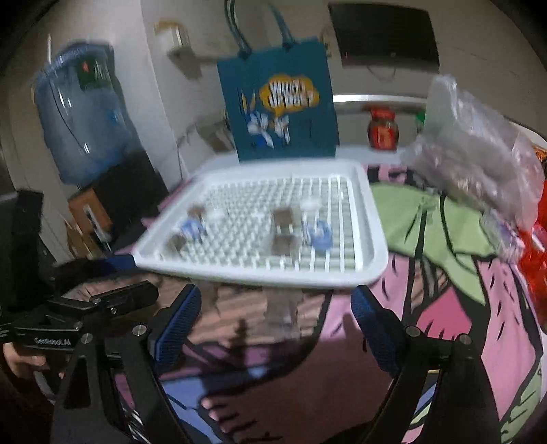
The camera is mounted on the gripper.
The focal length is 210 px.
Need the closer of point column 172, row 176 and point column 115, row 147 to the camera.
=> point column 115, row 147
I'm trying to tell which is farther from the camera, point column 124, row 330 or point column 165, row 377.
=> point column 124, row 330
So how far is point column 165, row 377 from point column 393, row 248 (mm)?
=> 279
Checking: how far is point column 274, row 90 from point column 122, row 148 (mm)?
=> 437
